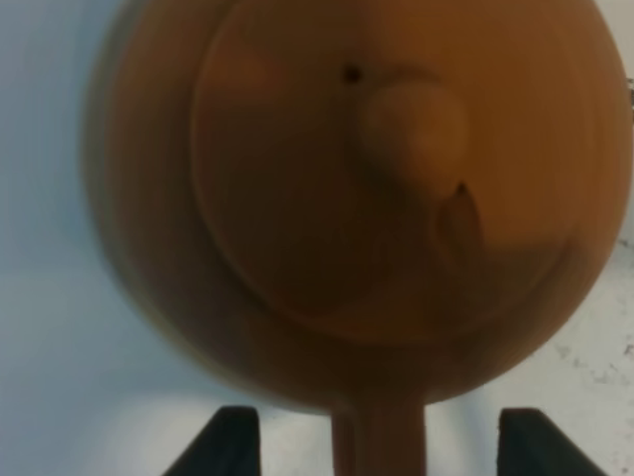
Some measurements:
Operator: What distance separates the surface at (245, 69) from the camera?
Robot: 4.3 in
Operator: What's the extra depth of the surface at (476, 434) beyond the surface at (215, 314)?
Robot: 2.6 in
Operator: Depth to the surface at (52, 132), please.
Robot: 6.7 in
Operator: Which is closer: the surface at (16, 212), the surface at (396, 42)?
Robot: the surface at (396, 42)
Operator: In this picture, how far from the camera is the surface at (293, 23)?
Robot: 4.3 in
